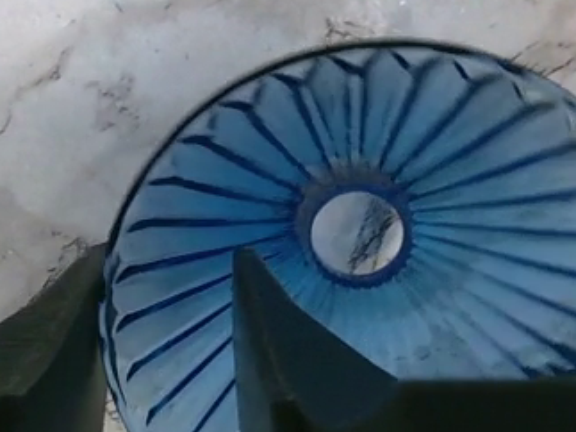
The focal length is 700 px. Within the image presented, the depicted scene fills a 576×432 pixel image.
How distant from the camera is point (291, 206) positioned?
0.186m

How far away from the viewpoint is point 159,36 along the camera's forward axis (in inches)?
6.70

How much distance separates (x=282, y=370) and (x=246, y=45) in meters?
0.112

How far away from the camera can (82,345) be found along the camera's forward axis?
0.324ft

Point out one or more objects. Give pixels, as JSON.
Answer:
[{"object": "loose blue dripper", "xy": [430, 274]}]

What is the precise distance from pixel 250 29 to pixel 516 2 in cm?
7.3

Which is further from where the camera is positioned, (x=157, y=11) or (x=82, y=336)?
(x=157, y=11)

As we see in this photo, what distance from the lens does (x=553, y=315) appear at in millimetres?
159

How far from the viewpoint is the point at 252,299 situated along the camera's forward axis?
0.369 feet

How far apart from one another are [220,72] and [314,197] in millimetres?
42

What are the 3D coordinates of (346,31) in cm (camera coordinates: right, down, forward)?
(1.5, -4.8, 18.3)

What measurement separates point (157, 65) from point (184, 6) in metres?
0.016

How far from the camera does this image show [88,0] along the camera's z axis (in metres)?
0.163

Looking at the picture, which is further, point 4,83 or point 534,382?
point 4,83

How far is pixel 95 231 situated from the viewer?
18.2cm

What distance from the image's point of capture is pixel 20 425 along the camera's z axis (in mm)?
66

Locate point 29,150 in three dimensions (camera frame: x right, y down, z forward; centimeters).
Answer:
(-6.6, -1.6, 17.1)

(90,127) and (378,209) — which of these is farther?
(378,209)
